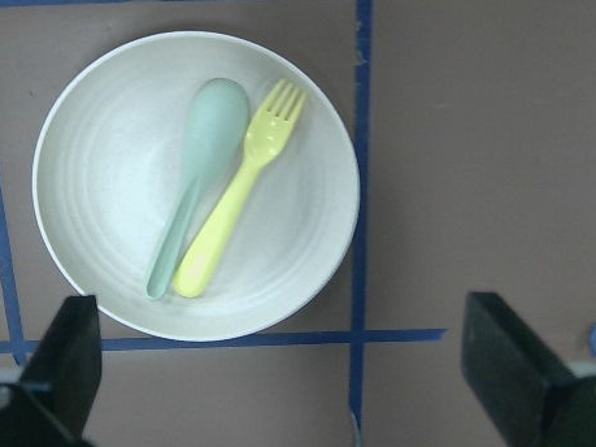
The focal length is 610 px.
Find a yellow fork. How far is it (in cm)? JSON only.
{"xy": [275, 116], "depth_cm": 36.8}
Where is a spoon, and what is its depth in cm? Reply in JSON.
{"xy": [218, 112], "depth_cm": 36.7}
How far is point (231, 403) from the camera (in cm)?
44.4
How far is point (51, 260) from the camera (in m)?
0.412
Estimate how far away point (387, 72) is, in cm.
37.7
